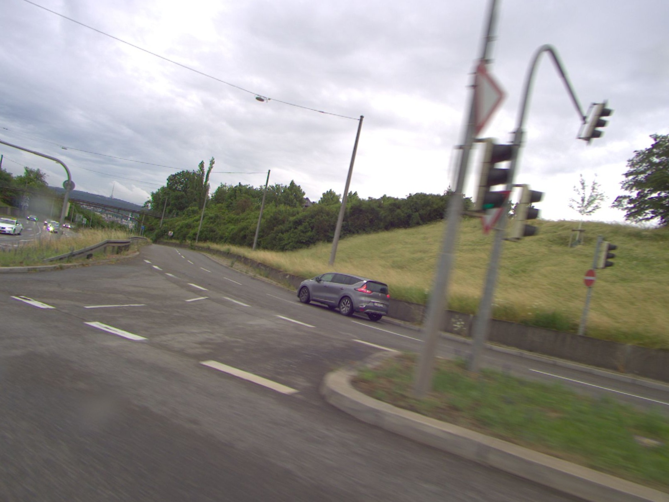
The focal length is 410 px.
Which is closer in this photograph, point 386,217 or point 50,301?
point 50,301

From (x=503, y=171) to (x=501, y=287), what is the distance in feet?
51.8

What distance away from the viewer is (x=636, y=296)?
15.7m

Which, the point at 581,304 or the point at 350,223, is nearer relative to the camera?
the point at 581,304

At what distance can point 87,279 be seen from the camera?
44.2ft

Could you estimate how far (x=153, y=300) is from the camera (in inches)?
430

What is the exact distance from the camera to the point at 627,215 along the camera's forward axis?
102ft

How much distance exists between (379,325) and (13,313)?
10801mm

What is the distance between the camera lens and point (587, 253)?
21.4 m

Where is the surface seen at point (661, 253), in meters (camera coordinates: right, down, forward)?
(16.26, 0.11, 20.20)

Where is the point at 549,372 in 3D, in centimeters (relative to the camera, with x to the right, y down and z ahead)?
(529, 289, 998)

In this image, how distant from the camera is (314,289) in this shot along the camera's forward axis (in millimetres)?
17984

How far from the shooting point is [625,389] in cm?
947

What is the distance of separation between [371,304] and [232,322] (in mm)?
7466

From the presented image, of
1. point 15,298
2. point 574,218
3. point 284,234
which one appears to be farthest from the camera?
point 284,234

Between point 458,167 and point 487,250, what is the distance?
22.4 m

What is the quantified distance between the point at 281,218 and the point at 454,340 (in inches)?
1560

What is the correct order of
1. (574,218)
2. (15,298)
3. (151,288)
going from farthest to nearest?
(574,218), (151,288), (15,298)

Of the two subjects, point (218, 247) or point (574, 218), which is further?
point (218, 247)

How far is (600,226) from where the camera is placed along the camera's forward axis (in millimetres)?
26122

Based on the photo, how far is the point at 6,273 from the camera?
12471mm

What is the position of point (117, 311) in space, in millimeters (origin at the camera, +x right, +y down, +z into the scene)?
(-4563, 1219, 8727)

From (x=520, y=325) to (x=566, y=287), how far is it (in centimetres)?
489
